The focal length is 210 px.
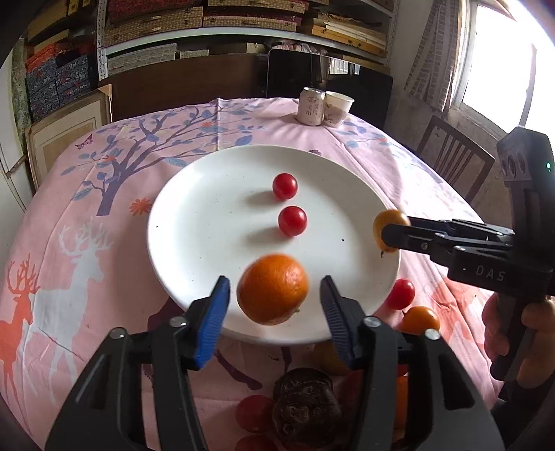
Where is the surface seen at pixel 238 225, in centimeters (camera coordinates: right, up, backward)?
(-3.9, 0.3, -22.6)

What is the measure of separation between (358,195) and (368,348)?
22.7 cm

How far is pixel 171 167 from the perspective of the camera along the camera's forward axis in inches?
11.56

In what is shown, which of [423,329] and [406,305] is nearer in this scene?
[423,329]

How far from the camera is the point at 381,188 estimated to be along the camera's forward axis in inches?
12.62

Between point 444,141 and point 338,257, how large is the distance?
91.0 cm

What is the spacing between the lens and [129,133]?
0.38m

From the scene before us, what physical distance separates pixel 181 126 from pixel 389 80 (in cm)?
150.3

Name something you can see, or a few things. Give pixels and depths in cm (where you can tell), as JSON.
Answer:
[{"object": "orange", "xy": [272, 289], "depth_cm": 9.5}, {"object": "dark wrinkled fruit", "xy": [305, 402], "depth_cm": 8.8}, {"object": "white plate", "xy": [194, 222], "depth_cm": 21.6}, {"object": "wooden chair", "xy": [454, 160]}]

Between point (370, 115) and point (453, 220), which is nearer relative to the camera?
point (453, 220)

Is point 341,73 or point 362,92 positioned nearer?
point 341,73

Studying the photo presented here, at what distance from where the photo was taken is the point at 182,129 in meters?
0.41

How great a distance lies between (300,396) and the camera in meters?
0.09

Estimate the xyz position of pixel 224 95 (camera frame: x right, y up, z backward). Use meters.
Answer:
(-0.274, 0.729, -0.984)

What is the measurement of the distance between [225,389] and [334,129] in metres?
0.54

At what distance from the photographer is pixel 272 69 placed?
91.3 centimetres

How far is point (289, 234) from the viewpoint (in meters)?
0.21

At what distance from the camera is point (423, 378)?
0.143ft
